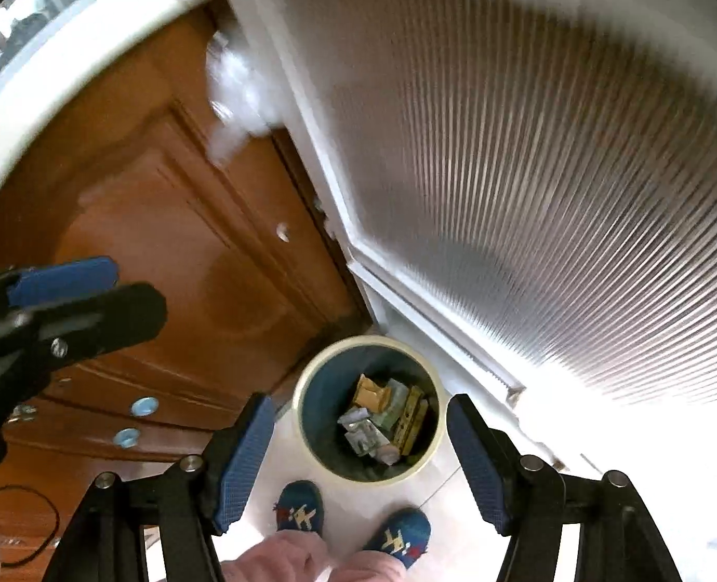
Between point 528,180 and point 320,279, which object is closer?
point 528,180

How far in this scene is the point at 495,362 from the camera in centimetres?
25.7

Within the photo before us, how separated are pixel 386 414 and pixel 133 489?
0.604 m

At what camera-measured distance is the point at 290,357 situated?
58.0 cm

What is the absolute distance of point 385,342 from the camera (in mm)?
499

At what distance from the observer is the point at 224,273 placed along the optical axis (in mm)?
350

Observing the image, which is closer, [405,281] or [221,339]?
[405,281]

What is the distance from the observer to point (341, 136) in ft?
0.691

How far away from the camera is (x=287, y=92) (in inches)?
7.40

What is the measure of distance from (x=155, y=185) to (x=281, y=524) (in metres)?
0.628

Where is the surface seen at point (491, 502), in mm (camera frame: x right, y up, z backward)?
(35, -54, -66)

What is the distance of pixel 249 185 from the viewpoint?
0.299m

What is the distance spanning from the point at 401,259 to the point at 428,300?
4.6 centimetres

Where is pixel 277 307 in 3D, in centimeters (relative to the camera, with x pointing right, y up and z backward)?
(-11.8, -2.3, -46.2)

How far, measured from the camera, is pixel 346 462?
1.761ft

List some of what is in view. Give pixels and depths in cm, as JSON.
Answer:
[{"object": "glossy brown wooden cabinet", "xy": [164, 255], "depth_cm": 27.2}]

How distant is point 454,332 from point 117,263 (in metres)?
0.321

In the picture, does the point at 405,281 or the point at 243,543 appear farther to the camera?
the point at 243,543
